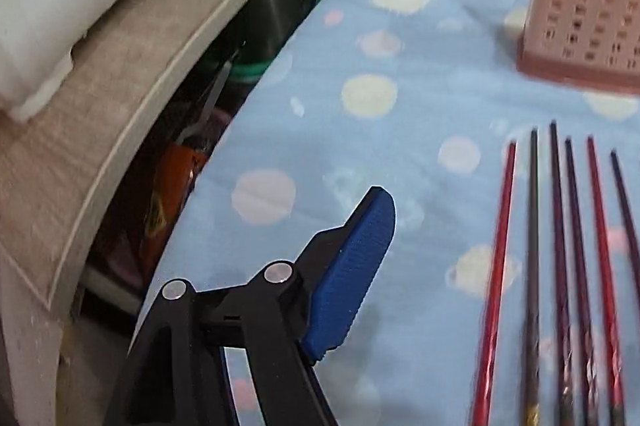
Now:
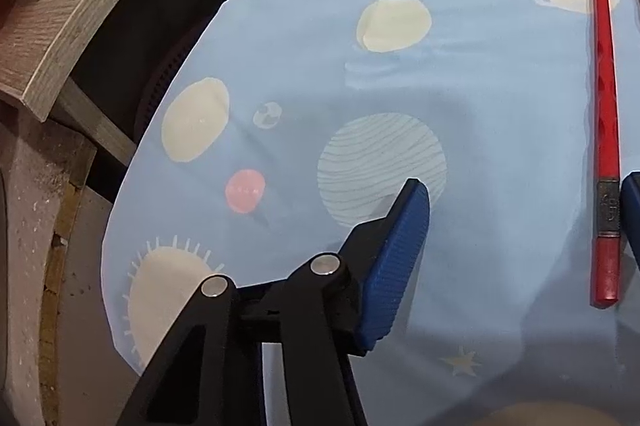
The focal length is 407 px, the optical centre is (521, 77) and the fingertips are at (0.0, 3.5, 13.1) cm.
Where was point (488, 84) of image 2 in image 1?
[407, 352]
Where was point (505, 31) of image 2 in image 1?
[421, 308]
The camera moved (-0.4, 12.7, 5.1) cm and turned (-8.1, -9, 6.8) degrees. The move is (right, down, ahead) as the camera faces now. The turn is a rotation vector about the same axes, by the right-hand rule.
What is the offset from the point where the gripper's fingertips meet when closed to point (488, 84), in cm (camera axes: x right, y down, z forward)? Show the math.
Match in image 1: (407, 352)
Lens distortion: too large to triangulate
Estimated depth ≈ 15.5 cm
Right of the camera = (x - centre x) · depth / focal length = (488 - 521) · 15.5 / 407 = -1.3 cm
Down from the camera = (y - centre y) · depth / focal length = (84 - 77) · 15.5 / 407 = 0.3 cm
From the fingertips = (right, down, depth) - fingertips = (-1.3, 0.3, 15.5) - (0.0, 3.5, 13.1) = (-1.3, -3.2, 2.4) cm
Between the fingers? no
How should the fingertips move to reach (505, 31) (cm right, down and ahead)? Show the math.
Match in image 1: (421, 308)
Lens distortion: too large to triangulate
Estimated depth ≈ 17.2 cm
Right of the camera = (x - centre x) · depth / focal length = (505 - 521) · 17.2 / 407 = -0.7 cm
Down from the camera = (y - centre y) · depth / focal length = (31 - 77) · 17.2 / 407 = -1.9 cm
From the fingertips = (right, down, depth) - fingertips = (-0.7, -1.9, 17.2) - (0.0, 3.5, 13.1) = (-0.7, -5.4, 4.1) cm
Between the fingers? no
